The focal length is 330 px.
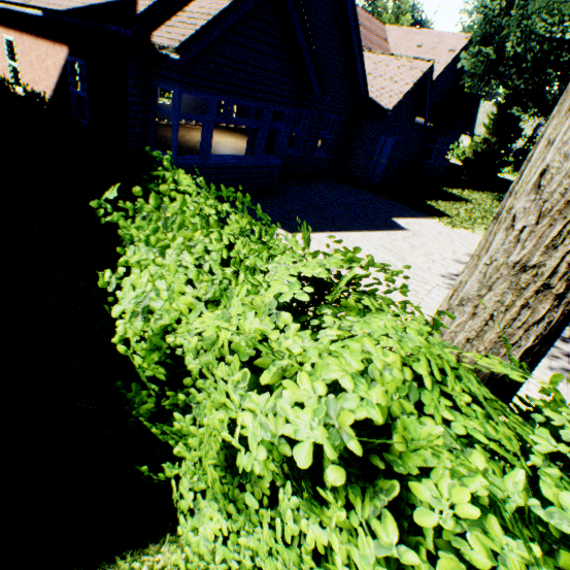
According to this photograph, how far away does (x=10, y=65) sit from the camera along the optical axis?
1158cm

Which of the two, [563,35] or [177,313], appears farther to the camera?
[563,35]

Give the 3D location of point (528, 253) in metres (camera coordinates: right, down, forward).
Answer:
(1.14, -0.15, 1.59)

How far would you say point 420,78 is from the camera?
46.7 feet

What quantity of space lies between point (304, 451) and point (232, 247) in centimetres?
214

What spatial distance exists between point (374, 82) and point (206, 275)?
16325 millimetres

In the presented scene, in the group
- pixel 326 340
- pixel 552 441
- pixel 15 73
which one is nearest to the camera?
pixel 326 340

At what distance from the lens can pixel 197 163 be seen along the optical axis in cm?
848

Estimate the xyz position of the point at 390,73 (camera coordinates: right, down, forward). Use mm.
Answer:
(4551, -9194, 14719)

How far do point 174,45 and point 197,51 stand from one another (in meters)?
0.52

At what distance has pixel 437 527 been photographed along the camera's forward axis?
1162 mm

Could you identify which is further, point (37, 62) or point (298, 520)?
point (37, 62)

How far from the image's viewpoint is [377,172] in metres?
17.0

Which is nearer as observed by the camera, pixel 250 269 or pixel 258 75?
pixel 250 269

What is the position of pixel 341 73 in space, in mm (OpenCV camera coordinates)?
(2156, -8126, 12955)

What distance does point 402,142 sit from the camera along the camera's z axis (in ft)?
57.4

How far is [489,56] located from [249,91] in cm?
1397

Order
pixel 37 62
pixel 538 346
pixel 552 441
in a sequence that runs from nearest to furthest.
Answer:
pixel 552 441
pixel 538 346
pixel 37 62

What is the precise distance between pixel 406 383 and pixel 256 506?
0.67m

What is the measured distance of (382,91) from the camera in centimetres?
1425

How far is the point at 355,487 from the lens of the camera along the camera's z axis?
130 cm

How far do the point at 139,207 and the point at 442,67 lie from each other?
22259 millimetres

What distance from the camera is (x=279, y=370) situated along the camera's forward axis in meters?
1.31
